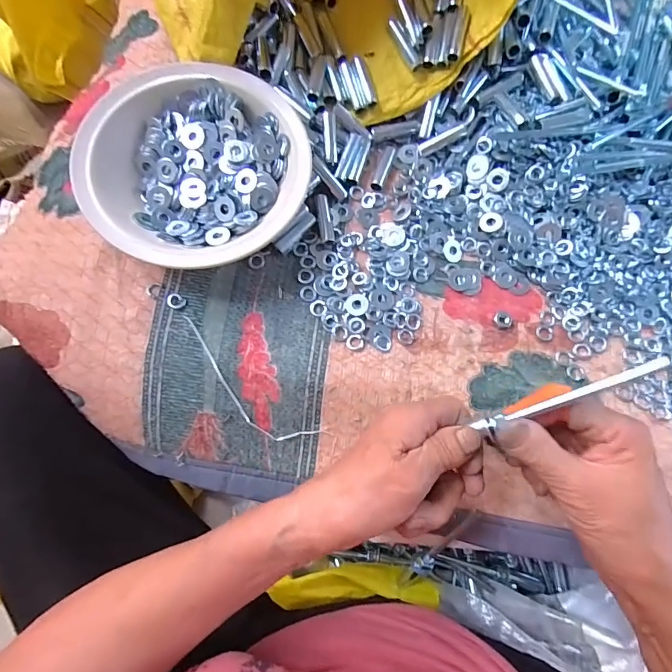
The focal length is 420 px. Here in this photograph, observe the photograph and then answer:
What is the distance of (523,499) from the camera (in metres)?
0.32

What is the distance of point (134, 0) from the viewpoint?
43.9 centimetres

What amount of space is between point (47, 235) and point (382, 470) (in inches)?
13.10

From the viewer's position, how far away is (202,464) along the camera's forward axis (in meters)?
0.34

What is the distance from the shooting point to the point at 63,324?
12.88 inches

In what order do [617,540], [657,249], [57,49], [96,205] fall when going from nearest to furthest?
[617,540]
[96,205]
[657,249]
[57,49]

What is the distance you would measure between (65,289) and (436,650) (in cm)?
38.7

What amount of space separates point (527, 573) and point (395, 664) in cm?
20.8

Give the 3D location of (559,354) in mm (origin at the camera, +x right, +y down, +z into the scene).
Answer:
(180, 15, 340)

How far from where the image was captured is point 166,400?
0.33 m

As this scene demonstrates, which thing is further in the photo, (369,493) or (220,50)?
(220,50)

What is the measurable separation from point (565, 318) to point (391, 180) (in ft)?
0.62

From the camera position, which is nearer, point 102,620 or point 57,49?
point 102,620

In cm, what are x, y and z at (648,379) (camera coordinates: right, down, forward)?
(24.3, 3.4, 32.9)

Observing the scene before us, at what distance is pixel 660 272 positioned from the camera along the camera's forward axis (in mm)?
350

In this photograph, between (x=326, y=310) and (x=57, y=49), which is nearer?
(x=326, y=310)

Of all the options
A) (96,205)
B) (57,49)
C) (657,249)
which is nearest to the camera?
(96,205)

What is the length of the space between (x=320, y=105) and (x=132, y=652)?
40.8cm

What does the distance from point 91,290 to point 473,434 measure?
0.30 metres

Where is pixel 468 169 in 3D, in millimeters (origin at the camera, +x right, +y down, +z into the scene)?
(115, -146, 368)

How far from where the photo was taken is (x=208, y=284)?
13.55 inches

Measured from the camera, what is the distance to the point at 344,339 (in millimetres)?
338

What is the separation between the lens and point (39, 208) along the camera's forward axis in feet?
1.21
